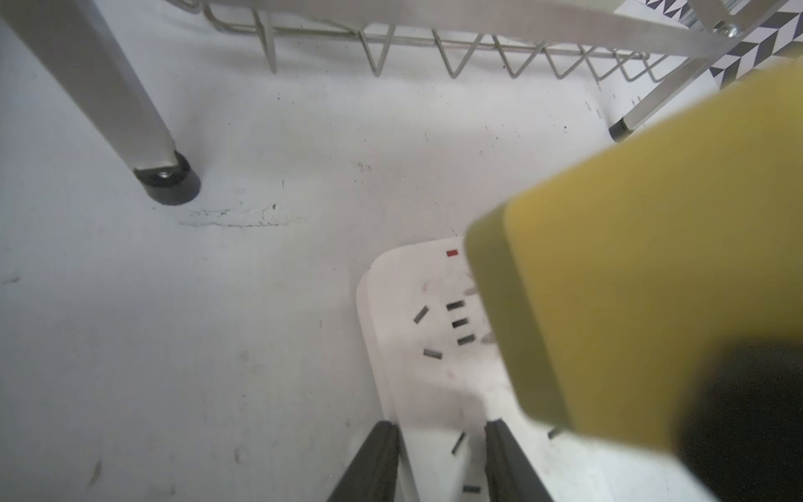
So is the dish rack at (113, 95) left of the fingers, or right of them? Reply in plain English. Left, judging by the image.
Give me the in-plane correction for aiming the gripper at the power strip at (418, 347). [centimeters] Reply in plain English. That's 0.2 cm to the right and 1.6 cm up.
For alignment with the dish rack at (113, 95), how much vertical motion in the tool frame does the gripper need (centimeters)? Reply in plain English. Around 9.0 cm up, I think.
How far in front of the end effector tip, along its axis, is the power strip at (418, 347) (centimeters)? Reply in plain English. 1.3 cm in the pointing direction.
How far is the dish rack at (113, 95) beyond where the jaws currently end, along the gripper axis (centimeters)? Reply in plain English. Looks like 1.3 cm.
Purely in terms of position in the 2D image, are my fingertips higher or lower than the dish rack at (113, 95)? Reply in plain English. The fingertips are lower in the 2D image.
